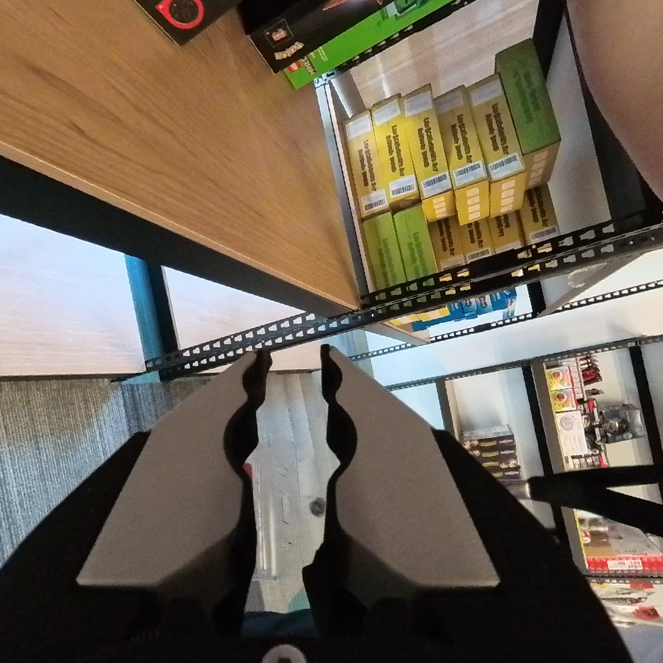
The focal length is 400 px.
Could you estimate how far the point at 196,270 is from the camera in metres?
0.410

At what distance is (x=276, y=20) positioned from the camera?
56.4 cm

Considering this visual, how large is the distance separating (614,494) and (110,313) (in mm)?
1007

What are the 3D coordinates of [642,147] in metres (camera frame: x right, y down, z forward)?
(0.224, -0.128, 0.343)

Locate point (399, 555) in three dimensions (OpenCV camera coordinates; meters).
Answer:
(0.011, 0.038, 0.064)

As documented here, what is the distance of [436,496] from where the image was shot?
0.249ft

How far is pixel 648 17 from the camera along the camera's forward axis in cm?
33.4

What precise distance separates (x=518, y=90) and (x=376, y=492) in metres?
1.135

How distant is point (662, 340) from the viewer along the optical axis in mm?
2196

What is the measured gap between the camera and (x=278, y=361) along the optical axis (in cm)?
171.7

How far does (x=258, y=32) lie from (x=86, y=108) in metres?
0.395

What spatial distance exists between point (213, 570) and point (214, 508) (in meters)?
0.011

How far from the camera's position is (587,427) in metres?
2.401

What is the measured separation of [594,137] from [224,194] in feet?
2.498

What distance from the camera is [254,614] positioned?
51.5 centimetres

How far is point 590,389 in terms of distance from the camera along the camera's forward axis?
2440 millimetres

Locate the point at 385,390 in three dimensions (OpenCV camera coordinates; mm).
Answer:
(13, 17, 109)
